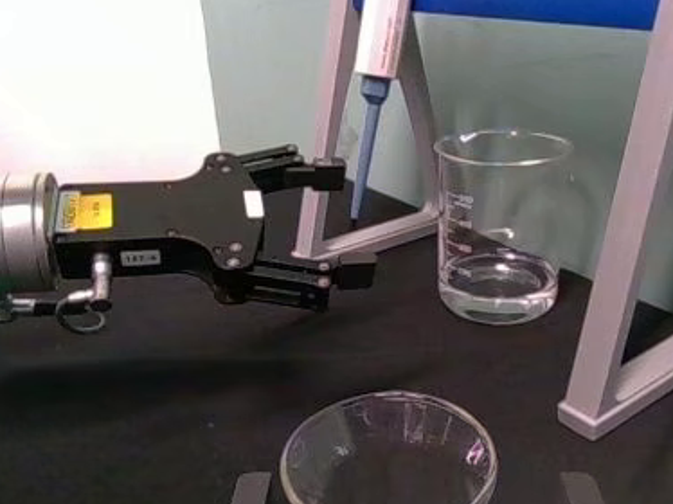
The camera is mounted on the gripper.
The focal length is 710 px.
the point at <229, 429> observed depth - 15.5 inches
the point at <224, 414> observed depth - 16.0 inches
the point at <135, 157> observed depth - 41.4 inches
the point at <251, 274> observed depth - 12.9 inches
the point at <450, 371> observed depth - 17.0 inches
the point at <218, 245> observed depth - 13.1 inches
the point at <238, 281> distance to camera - 13.1 inches
